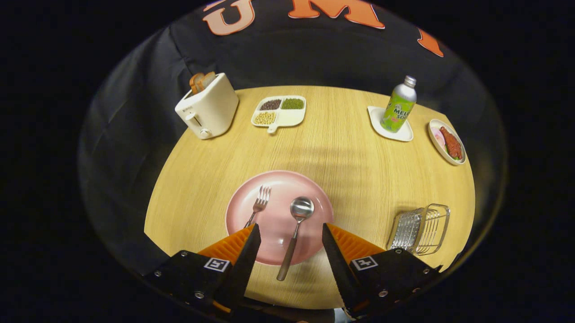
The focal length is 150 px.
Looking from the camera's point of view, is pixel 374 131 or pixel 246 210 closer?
pixel 246 210

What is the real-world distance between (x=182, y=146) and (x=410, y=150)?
723mm

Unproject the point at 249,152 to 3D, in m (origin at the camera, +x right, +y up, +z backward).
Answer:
(-0.109, 0.044, -0.363)

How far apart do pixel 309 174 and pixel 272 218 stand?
0.129 meters

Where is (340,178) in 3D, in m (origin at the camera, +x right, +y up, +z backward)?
(0.102, -0.026, -0.296)

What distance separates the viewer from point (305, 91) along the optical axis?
48.4cm

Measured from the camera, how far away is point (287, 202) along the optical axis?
0.279 m

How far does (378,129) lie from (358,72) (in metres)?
0.354

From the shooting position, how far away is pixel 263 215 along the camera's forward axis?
0.272 m

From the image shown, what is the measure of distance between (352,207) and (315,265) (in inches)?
5.96

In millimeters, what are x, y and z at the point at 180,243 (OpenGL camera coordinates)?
(-301, -237, -255)

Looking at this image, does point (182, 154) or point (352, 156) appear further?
point (182, 154)

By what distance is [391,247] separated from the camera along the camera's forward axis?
18.4cm

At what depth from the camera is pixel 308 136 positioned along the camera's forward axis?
1.196 ft

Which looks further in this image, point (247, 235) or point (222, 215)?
point (222, 215)

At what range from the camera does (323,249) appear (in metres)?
0.228

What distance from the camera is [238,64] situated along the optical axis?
529 millimetres

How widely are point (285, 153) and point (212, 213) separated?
240 mm

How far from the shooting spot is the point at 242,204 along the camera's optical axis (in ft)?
0.922

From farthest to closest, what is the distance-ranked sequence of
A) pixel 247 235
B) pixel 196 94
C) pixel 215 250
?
pixel 196 94 → pixel 247 235 → pixel 215 250

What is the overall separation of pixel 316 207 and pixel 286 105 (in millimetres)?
355

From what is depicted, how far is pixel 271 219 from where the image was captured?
0.875ft

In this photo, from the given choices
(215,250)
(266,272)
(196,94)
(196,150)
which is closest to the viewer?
(215,250)
